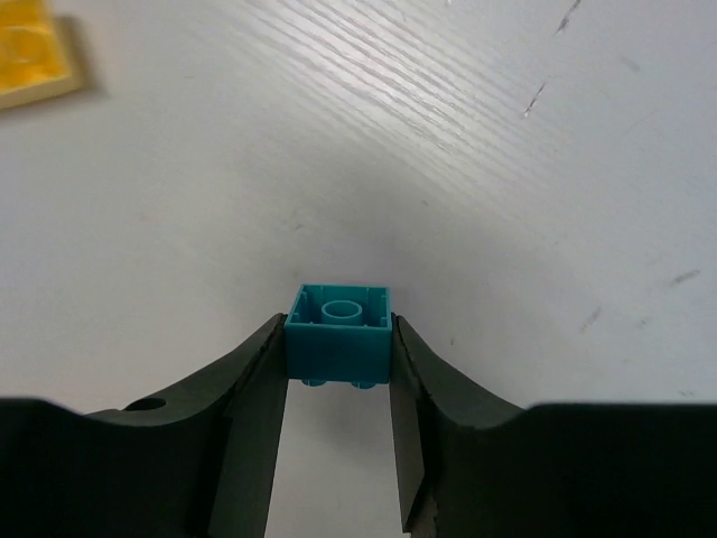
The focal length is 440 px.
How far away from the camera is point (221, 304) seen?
8.46 inches

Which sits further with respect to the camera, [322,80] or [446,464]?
[322,80]

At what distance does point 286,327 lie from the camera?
12.9cm

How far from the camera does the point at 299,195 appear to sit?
19.8 centimetres

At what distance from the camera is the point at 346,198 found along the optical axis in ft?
0.648

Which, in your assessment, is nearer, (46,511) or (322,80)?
(46,511)

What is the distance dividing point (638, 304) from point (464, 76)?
0.131m

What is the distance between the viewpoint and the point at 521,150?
187 mm

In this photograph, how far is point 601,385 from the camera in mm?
215

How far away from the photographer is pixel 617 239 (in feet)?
0.640

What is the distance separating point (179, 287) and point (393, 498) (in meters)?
0.161

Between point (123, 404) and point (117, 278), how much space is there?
0.233ft

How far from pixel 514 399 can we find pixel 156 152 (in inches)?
8.18

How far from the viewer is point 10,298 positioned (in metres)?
0.221

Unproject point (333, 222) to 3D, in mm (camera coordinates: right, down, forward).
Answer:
(-12, -24, 201)

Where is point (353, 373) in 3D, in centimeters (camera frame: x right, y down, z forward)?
(-0.2, 3.0, 13.5)

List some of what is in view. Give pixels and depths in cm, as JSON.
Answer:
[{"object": "cyan brick", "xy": [337, 333], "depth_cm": 13.0}]

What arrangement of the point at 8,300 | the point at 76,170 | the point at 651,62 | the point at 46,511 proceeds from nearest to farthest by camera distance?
the point at 46,511 → the point at 651,62 → the point at 76,170 → the point at 8,300
